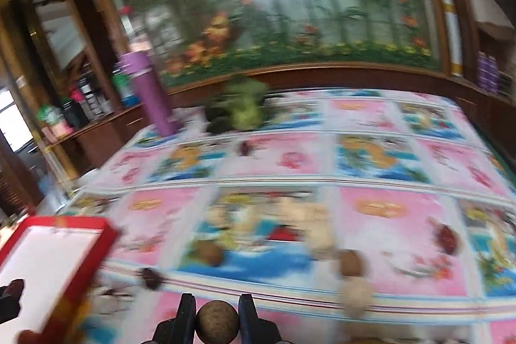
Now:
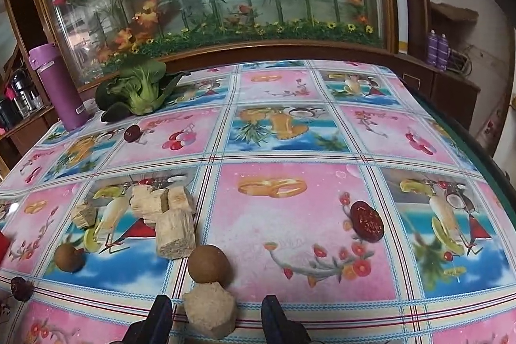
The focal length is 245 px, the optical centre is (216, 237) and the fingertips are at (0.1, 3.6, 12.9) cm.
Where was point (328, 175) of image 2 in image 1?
[419, 202]
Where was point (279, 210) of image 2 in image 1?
[388, 227]
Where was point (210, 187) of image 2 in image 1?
[334, 205]
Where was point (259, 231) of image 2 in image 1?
[377, 242]
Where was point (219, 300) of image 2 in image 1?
[367, 290]
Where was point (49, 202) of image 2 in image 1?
[164, 202]
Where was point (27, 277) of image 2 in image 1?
[153, 269]
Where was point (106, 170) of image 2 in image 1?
[226, 178]
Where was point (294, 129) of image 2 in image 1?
[386, 160]
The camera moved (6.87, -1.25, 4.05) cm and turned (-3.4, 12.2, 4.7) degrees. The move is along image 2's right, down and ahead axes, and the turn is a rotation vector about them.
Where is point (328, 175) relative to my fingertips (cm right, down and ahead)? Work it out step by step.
In image 1: (419, 202)
Lens distortion: too large to triangulate
Depth by eye ≈ 18.2 cm
Right of the camera ≈ 9.3 cm
Down from the camera ≈ -5.2 cm
From the fingertips = (right, down, depth) - fingertips = (9.3, -5.2, 18.2) - (0.1, 3.6, 12.9) = (9.2, -8.8, 5.3) cm
Between the fingers? no
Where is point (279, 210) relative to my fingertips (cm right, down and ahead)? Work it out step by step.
In image 1: (388, 227)
Lens distortion: too large to triangulate
Depth by eye ≈ 16.8 cm
Right of the camera = (x - centre x) * depth / focal length = (279 - 216) * 16.8 / 245 = 4.3 cm
Down from the camera = (y - centre y) * depth / focal length = (210 - 237) * 16.8 / 245 = -1.9 cm
From the fingertips = (right, down, depth) - fingertips = (4.3, -1.9, 16.8) - (0.1, 3.6, 12.9) = (4.2, -5.5, 3.9) cm
Between the fingers? no
